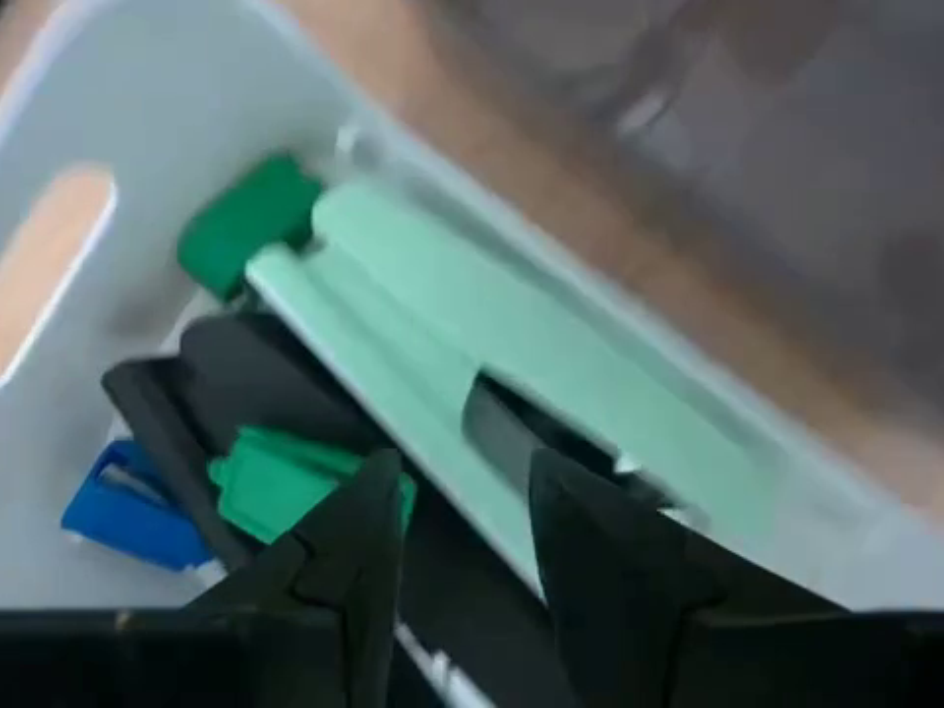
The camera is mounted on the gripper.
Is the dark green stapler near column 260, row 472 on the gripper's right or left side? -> Left.
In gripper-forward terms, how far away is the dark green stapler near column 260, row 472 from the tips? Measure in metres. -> Around 0.018 metres to go.
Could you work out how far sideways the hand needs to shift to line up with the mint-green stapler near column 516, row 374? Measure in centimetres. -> Looks like 1.2 centimetres right.
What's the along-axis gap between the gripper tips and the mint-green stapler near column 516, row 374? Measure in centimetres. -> Around 1.9 centimetres forward.
